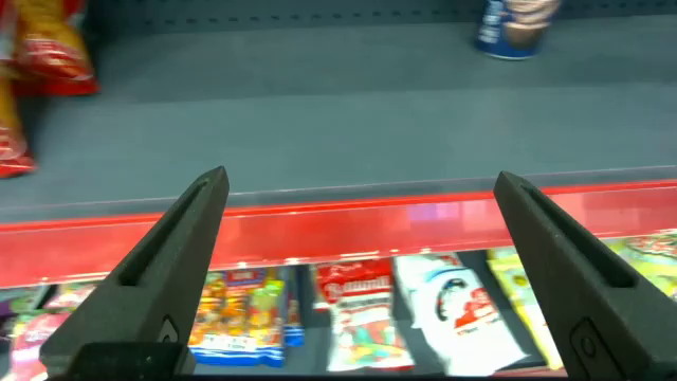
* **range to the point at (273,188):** 198 mm.
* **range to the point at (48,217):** 191 mm.
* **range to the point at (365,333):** 496 mm.
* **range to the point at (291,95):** 285 mm.
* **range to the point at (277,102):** 276 mm.
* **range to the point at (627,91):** 291 mm.
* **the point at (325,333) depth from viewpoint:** 512 mm.
